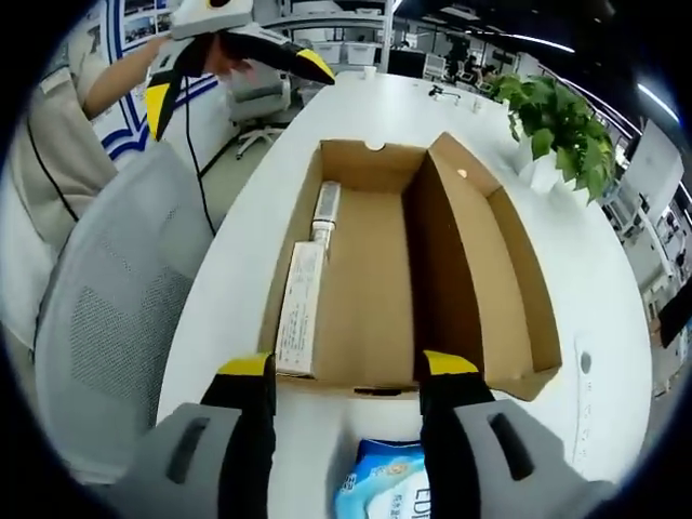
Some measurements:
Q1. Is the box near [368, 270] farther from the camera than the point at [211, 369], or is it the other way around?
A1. the box near [368, 270]

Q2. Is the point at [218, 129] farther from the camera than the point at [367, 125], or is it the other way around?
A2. the point at [218, 129]

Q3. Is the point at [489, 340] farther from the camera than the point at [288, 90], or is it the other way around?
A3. the point at [288, 90]

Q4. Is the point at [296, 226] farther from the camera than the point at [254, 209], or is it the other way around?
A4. the point at [254, 209]

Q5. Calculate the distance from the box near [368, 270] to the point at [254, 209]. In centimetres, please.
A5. 19.8 cm

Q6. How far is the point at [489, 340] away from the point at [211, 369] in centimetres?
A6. 26.3 cm

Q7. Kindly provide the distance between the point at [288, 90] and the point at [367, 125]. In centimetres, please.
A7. 150.2 cm

